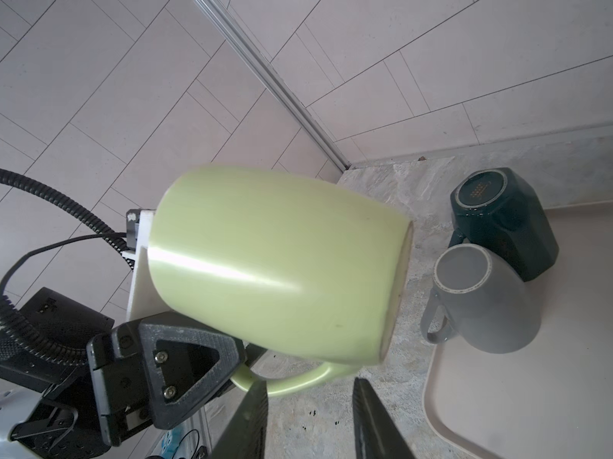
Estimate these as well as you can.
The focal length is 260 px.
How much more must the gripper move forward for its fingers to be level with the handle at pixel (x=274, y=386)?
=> 17 millimeters.
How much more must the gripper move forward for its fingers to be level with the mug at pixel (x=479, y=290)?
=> 127 millimeters.
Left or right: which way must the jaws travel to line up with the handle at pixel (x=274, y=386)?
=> Left.
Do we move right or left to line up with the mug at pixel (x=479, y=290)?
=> Right.
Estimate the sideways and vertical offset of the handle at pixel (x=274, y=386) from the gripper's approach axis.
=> Left by 17 millimeters, then down by 22 millimeters.
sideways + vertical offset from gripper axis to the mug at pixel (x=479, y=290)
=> Right by 149 millimeters, then down by 50 millimeters.
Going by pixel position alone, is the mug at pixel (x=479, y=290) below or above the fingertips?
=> Above.
